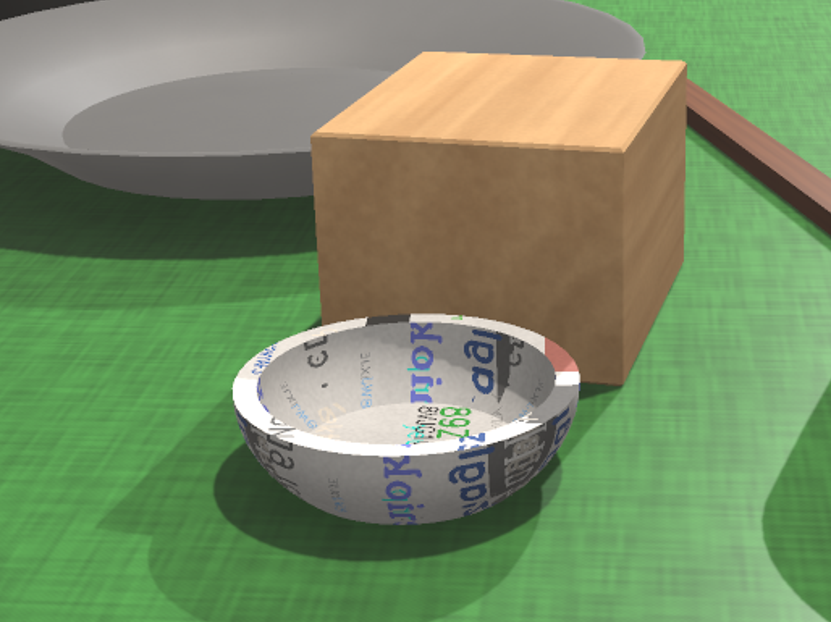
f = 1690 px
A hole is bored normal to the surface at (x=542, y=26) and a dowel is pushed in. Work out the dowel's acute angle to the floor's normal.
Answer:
Approx. 25°.
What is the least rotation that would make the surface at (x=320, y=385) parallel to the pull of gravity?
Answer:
Approx. 26°.
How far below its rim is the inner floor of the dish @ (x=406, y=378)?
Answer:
Approx. 1.2 cm.
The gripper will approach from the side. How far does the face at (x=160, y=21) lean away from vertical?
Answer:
Approx. 64°.
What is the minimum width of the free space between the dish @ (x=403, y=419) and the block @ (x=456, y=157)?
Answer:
Approx. 1.0 cm.
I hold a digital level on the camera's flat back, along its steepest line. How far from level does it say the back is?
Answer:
Approx. 68°.
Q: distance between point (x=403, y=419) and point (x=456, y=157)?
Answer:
Approx. 4.3 cm.
